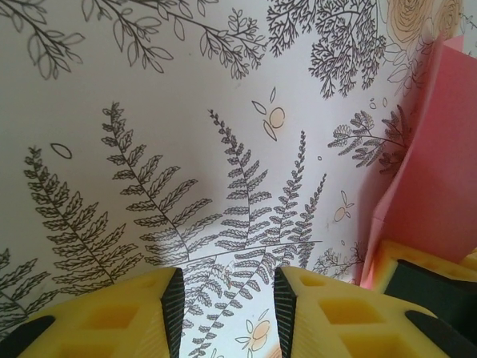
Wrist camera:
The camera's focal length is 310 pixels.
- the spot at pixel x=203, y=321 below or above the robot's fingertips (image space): Below.
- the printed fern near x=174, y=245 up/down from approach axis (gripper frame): Up by 0.7 cm.
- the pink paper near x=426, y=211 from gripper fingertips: 13.8 cm.
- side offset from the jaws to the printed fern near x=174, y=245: Left by 1.7 cm.
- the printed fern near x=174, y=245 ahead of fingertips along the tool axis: 0.8 cm.
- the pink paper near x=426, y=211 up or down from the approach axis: Down.
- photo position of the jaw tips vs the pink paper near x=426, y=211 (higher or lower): Lower.
